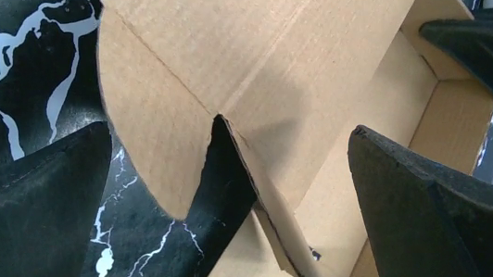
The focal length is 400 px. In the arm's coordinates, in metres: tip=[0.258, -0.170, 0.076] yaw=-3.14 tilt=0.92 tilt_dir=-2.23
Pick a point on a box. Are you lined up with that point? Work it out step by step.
Box: pixel (265, 13)
Where the gripper would land if lowered straight down: (151, 103)
Gap right in the image ≈ 0.018 m
Gap up in the image ≈ 0.044 m
Image right, in the arm's axes = (cos(yaw), sin(yaw)) = (cos(-3.14), sin(-3.14)) = (-1.000, -0.002)
Image up, in the arm's axes = (-sin(yaw), cos(yaw)) = (0.002, -1.000)
Move = gap right × image right + gap up × image up = 0.018 × (-1.000, -0.002) + 0.044 × (0.002, -1.000) = (-0.018, -0.044) m
New position = tip + move = (0.258, -0.170) + (-0.018, -0.044) = (0.240, -0.214) m
Length of the move = √((-0.018)² + (-0.044)²) = 0.048 m
Lined up (within 0.02 m)? 0.048 ≥ 0.02, so no
